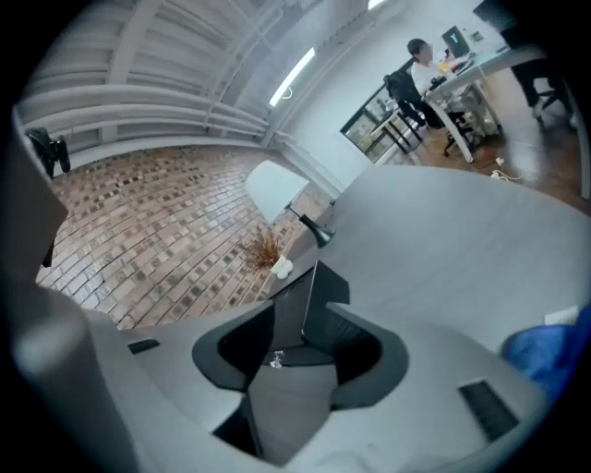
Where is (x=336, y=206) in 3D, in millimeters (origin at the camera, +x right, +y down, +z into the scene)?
(230, -162, 769)

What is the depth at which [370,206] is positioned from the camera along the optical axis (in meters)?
0.40

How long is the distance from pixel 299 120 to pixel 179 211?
3.31 metres

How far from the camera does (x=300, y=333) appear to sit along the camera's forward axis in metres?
0.14

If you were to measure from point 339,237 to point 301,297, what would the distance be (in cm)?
31.1

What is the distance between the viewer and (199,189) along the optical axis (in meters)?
0.97

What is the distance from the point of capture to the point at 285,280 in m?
0.62

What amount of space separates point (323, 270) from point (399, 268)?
122 millimetres

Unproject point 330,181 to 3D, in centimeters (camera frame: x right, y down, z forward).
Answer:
(84.5, -132.9, 329.4)

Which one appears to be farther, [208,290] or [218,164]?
[218,164]

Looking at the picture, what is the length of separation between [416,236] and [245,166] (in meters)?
1.97

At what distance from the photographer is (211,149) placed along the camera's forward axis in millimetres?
1465

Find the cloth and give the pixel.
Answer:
(549,356)

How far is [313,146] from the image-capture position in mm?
2990

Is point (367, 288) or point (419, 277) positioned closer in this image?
point (419, 277)

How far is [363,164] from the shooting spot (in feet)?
9.45

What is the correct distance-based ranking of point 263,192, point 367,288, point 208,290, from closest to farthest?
point 367,288, point 263,192, point 208,290

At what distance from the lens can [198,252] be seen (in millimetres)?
695
